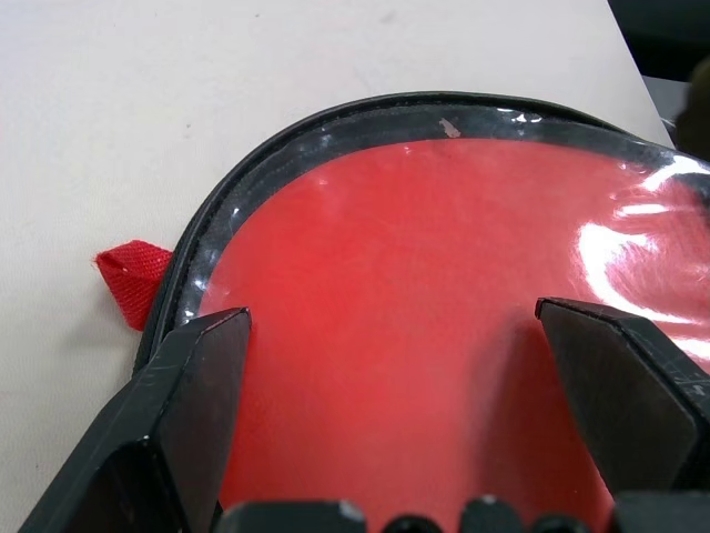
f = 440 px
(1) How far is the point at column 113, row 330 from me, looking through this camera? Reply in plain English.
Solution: The range from the camera to the point at column 113, row 330 is 11.6 cm.
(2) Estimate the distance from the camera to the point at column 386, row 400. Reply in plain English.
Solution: The picture puts the point at column 386, row 400 at a depth of 10.0 cm.
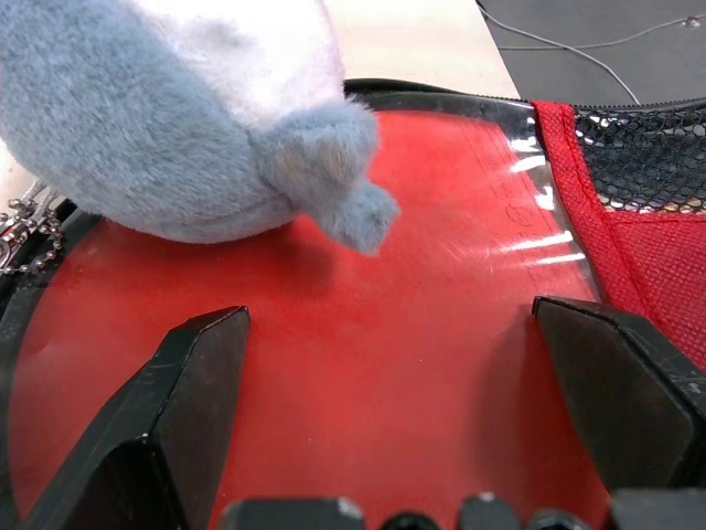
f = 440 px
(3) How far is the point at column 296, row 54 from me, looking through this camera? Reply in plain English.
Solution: The range from the camera to the point at column 296, row 54 is 8.7 cm.
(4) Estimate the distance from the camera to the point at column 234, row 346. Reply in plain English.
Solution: The picture puts the point at column 234, row 346 at a depth of 9.3 cm.
